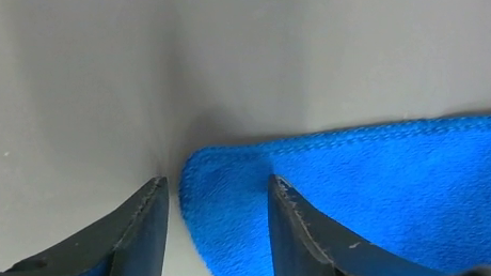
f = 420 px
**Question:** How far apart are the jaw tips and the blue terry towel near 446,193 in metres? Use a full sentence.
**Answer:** The gap from the gripper tips to the blue terry towel near 446,193 is around 0.094 meters.

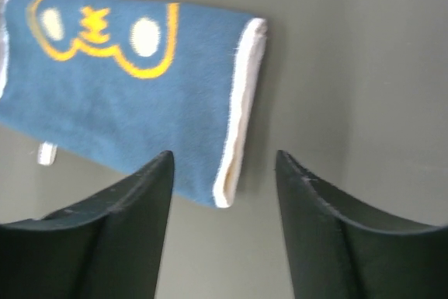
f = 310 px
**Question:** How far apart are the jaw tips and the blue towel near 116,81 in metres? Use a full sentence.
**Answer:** The gap from the gripper tips to the blue towel near 116,81 is around 0.127 meters.

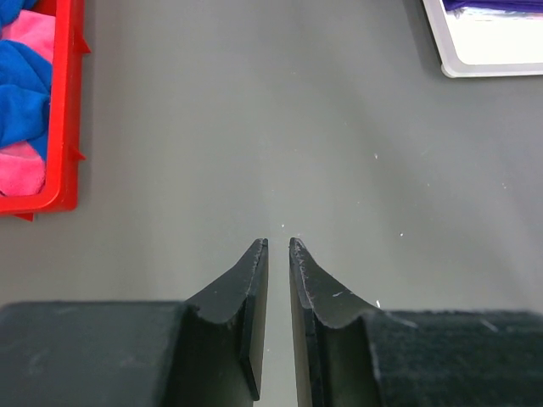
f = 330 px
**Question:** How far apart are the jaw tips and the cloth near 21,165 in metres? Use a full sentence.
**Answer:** The gap from the gripper tips to the cloth near 21,165 is around 0.342 meters.

